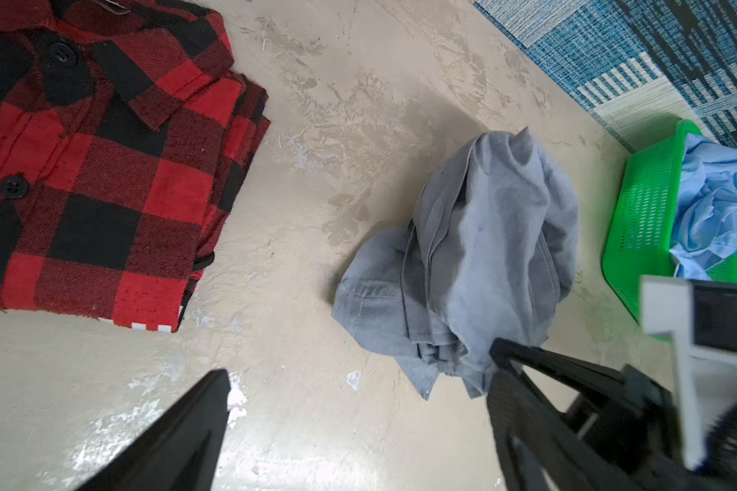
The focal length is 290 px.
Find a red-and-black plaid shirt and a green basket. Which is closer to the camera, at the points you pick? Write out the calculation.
Red-and-black plaid shirt: pixel (109, 125), depth ≈ 19.5 cm
Green basket: pixel (637, 255), depth ≈ 46.1 cm
Depths: 19.5 < 46.1
Closer: red-and-black plaid shirt
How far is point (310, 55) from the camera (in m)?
0.318
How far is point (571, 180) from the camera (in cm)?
51.7
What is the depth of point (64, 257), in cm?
17.4
